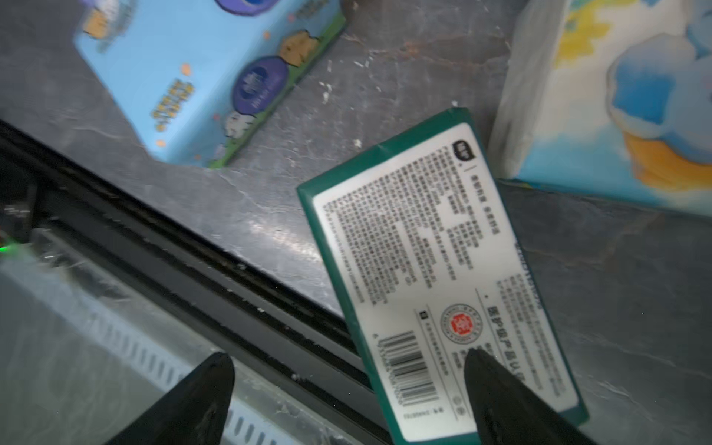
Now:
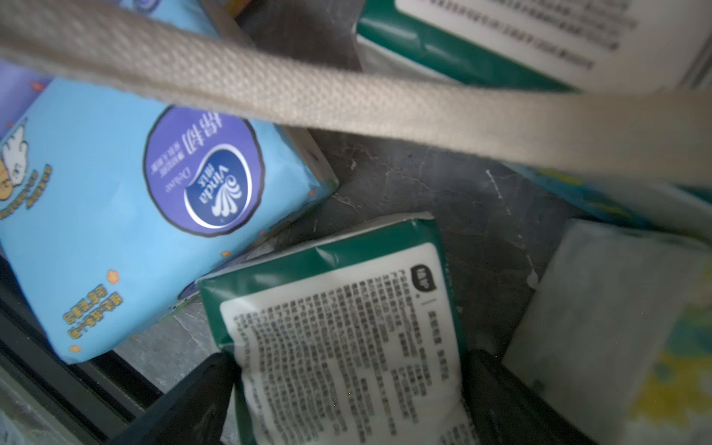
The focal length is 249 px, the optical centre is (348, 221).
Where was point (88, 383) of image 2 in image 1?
[156, 253]
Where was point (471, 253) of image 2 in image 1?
[459, 52]
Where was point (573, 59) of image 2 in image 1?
out of view
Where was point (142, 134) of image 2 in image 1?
out of view
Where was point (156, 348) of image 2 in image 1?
[210, 207]
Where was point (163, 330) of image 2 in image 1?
[214, 190]
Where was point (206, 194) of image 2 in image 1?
out of view
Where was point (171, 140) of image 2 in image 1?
out of view
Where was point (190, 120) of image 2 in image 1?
out of view
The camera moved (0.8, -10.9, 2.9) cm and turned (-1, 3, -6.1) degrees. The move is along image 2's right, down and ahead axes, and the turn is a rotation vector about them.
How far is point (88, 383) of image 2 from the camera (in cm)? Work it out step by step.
In image 1: (156, 253)
Lens distortion: small, but non-square pixels can throw off triangulation
Depth by eye ≈ 18.4 cm
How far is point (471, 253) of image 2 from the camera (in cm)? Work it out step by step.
In image 1: (459, 52)
Lens distortion: small, but non-square pixels can throw off triangulation
Depth by eye ≈ 12.8 cm
